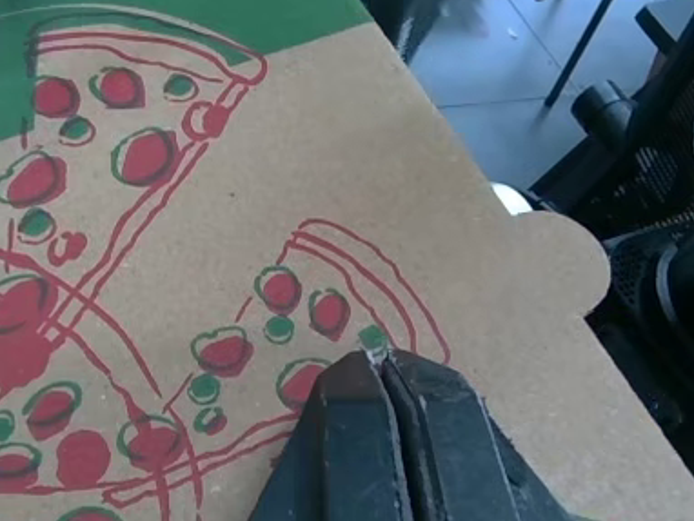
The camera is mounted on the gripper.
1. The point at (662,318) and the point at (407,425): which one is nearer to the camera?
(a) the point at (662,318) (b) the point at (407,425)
(b) the point at (407,425)
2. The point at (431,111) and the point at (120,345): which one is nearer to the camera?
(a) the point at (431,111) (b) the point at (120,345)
(b) the point at (120,345)
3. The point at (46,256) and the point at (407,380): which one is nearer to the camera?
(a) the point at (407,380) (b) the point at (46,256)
(a) the point at (407,380)
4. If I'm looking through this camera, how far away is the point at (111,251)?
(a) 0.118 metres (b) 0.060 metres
(a) 0.118 metres
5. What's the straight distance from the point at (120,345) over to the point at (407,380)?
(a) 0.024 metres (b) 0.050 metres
(b) 0.050 metres
